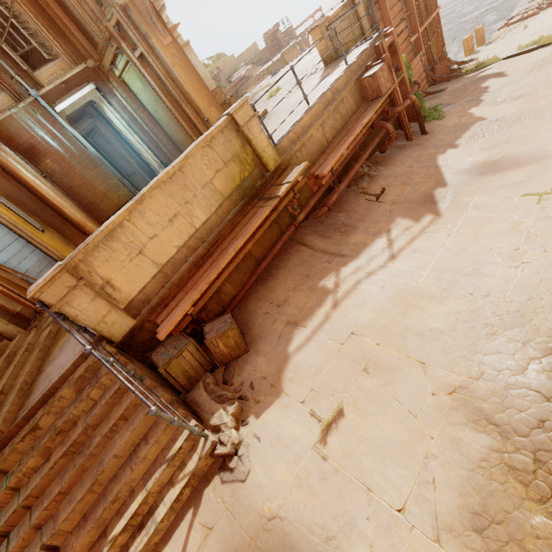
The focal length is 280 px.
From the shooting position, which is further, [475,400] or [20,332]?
[20,332]

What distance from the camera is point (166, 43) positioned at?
328 inches

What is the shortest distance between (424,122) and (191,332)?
1025cm

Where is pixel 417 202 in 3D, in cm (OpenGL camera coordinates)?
(337, 176, -661)

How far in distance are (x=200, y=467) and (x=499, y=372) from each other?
3877mm

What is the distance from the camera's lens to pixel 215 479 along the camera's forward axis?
11.7 feet

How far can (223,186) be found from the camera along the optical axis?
584 cm

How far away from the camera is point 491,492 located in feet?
8.41

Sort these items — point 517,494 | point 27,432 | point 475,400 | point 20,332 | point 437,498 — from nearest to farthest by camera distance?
1. point 517,494
2. point 437,498
3. point 475,400
4. point 27,432
5. point 20,332

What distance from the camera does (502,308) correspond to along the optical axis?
12.4ft

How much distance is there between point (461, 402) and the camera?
3164 mm

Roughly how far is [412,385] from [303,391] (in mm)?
1477

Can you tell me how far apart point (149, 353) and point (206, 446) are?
6.72ft

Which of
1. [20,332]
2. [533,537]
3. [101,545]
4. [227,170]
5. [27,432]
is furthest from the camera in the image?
[20,332]

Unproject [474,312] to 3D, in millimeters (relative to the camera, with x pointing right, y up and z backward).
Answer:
(2821, -520, -3916)

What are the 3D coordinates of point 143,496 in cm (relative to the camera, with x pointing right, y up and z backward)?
(-170, -282, -354)

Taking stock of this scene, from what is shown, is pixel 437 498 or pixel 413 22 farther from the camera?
pixel 413 22

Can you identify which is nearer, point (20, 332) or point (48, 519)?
point (48, 519)

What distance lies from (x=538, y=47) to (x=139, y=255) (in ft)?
53.3

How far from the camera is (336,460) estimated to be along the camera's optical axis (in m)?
3.25

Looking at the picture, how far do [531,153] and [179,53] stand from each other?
10.00m

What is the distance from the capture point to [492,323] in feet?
12.1

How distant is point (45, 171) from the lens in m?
9.48
